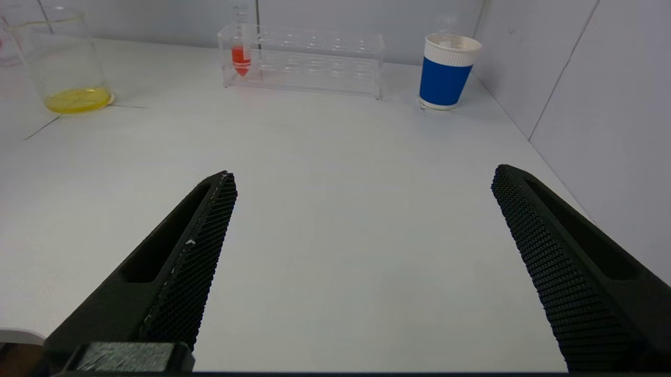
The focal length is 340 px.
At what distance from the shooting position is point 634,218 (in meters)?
0.295

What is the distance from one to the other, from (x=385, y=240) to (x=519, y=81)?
35.6 cm

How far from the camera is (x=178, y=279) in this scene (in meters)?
0.081

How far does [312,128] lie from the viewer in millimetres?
435

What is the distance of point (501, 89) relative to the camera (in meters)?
0.538

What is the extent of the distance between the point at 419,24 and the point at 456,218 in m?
0.457

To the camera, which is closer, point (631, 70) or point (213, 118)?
point (631, 70)

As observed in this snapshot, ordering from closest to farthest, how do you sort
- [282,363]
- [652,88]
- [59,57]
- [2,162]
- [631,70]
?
[282,363] → [652,88] → [631,70] → [2,162] → [59,57]

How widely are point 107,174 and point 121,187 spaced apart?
0.030m

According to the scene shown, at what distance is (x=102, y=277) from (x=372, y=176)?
0.251 metres

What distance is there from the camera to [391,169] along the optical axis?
377 millimetres

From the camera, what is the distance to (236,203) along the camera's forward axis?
0.313 meters

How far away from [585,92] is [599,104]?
27 millimetres

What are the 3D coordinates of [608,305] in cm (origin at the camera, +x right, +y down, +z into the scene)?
(5.4, 2.3, 6.8)

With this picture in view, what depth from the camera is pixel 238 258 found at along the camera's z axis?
265 millimetres

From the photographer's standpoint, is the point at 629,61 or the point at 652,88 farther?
the point at 629,61

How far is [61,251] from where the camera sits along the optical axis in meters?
0.258

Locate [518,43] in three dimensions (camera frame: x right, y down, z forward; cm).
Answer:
(26.5, -21.9, 49.7)

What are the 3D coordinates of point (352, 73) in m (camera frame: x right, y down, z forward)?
(0.024, -0.196, 0.560)

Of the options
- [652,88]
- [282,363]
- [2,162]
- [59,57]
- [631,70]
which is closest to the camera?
[282,363]

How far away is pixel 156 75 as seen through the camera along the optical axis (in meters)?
0.528

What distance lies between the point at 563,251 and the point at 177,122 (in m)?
0.435
